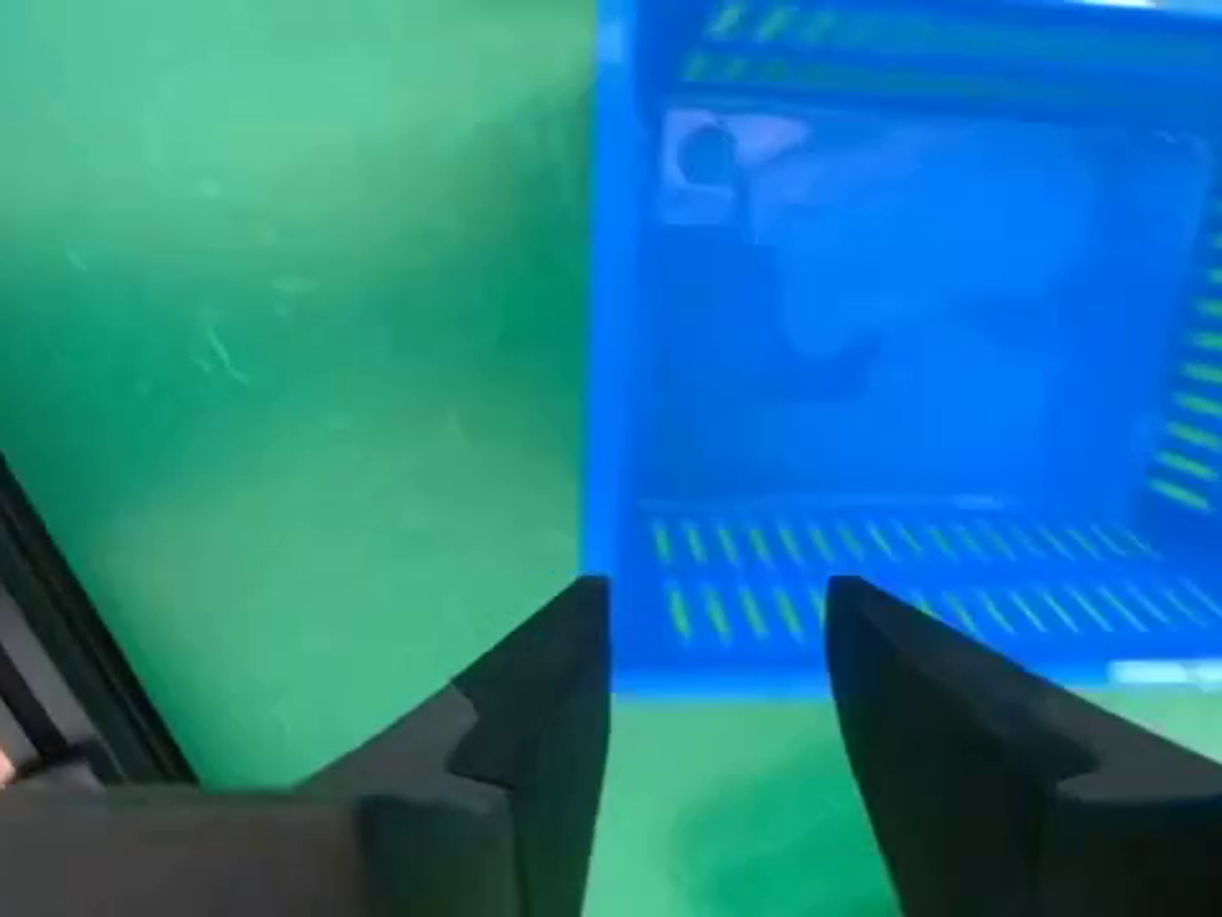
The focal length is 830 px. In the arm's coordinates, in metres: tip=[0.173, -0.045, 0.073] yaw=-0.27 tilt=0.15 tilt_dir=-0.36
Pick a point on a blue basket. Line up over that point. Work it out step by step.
Blue basket: pixel (1024, 334)
Spot straight below the gripper: (635, 428)
Error right in the image ≈ 0.088 m
Error up in the image ≈ 0.018 m
Image right, in the arm's axes = (cos(yaw), sin(yaw)) = (cos(-0.27), sin(-0.27)) = (0.964, -0.267)
Image up, in the arm's axes = (-sin(yaw), cos(yaw)) = (0.267, 0.964)
Move = error right * image right + error up * image up = 0.088 * (0.964, -0.267) + 0.018 * (0.267, 0.964) = (0.090, -0.006) m
Goal = tip + move = (0.173, -0.045) + (0.090, -0.006) = (0.263, -0.051) m
Distance to move = sqrt(0.090^2 + (-0.006)^2) = 0.090 m
Lined up already (within 0.02 m)? 0.090 >= 0.02, so no
